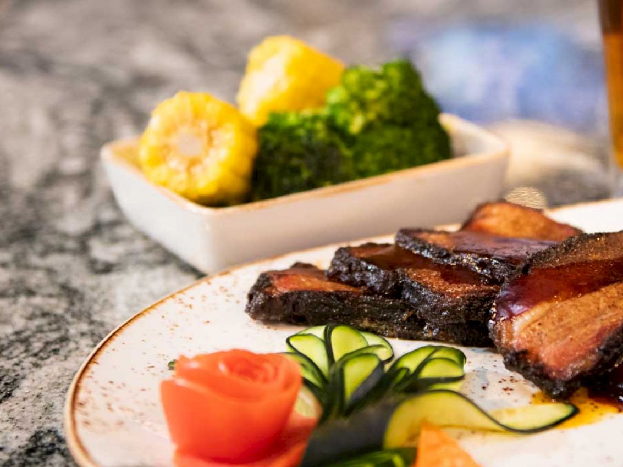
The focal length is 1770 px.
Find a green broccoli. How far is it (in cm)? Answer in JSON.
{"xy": [352, 132], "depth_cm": 71.7}
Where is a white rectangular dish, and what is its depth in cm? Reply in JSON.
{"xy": [312, 205], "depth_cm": 67.6}
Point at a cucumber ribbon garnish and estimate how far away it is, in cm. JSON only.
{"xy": [358, 426], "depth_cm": 52.3}
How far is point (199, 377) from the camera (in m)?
0.521
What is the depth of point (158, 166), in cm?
69.5
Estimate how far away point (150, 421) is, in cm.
53.8
